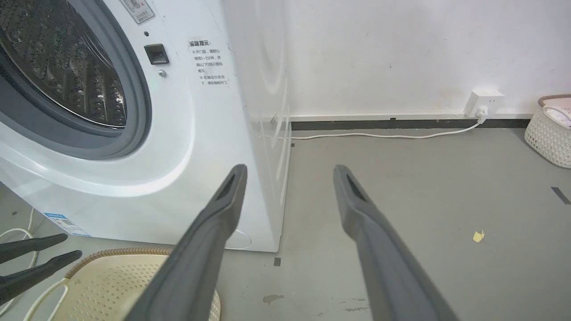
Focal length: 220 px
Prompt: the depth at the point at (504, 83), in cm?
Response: Maybe 72.0 cm.

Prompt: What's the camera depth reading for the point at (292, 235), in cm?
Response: 58.3 cm or so.

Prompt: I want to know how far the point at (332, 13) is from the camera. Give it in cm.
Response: The depth is 64.1 cm.

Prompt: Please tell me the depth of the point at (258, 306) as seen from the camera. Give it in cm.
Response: It's roughly 46.8 cm from the lens.

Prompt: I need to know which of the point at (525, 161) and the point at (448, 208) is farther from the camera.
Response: I'd go with the point at (525, 161).

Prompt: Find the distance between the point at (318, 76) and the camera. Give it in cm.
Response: I'd say 76.2 cm.

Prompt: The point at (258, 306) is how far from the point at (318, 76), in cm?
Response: Roughly 70.4 cm.

